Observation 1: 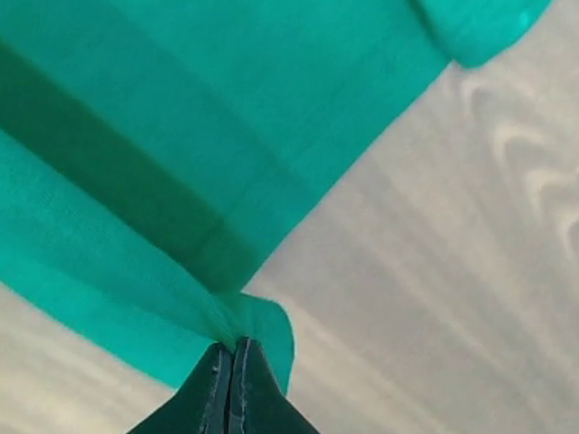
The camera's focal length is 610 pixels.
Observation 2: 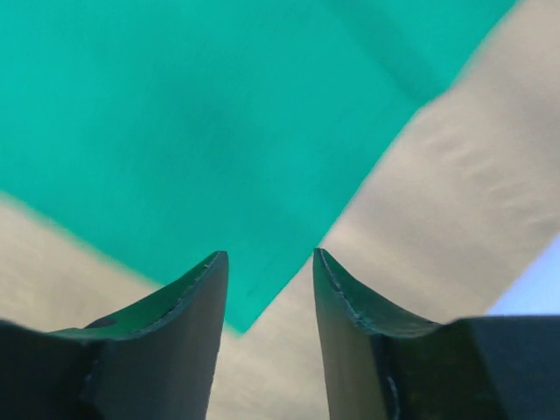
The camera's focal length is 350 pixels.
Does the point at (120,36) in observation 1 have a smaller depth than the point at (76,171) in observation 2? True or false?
True.
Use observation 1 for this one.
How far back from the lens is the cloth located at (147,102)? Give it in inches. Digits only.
6.8
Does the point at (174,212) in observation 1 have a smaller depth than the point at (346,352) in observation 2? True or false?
False.
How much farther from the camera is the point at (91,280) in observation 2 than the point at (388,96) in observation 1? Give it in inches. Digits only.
3.5
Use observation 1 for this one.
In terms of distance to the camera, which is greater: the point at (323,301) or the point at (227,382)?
point at (323,301)
